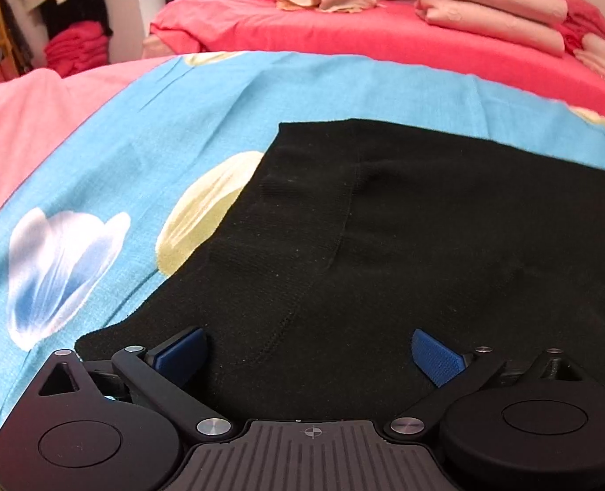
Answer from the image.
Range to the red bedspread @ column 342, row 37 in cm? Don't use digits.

Seventy-one centimetres.

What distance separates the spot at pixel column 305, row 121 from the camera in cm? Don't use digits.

Twenty-nine centimetres.

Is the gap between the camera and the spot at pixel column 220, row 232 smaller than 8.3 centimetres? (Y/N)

N.

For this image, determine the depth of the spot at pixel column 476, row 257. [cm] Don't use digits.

Seventeen centimetres.

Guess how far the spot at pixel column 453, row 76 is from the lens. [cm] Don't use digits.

Thirty-seven centimetres.

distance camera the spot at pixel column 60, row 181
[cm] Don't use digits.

Twenty-five centimetres.

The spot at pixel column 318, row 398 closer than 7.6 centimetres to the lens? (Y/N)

N.

